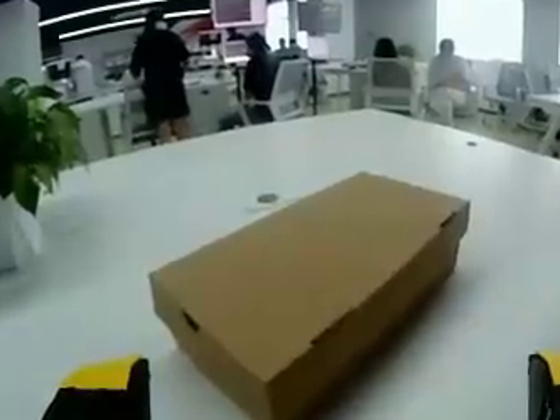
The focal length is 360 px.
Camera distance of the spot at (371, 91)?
3.194 m
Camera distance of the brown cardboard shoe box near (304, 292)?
0.250 m
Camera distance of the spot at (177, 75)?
2.661 m
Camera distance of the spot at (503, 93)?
3.698 m
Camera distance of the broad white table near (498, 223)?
0.469 m
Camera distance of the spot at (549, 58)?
3.445 m
